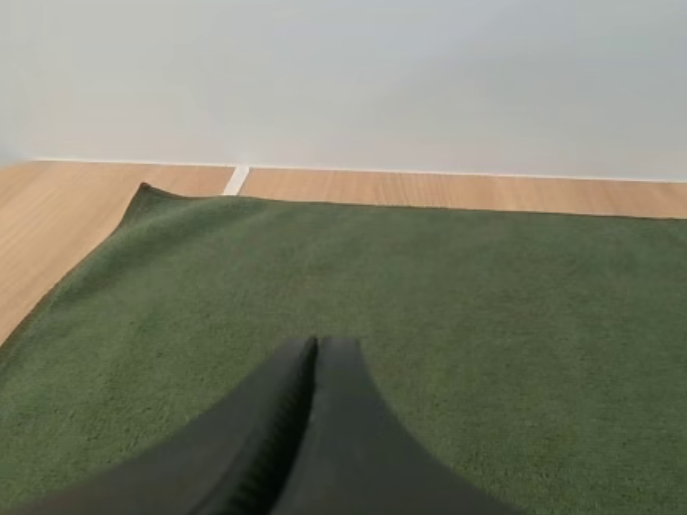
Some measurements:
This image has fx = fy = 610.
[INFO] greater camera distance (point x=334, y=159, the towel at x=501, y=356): Point x=334, y=159.
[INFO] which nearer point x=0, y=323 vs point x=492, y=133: Point x=0, y=323.
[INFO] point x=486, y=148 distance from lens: 470 millimeters.
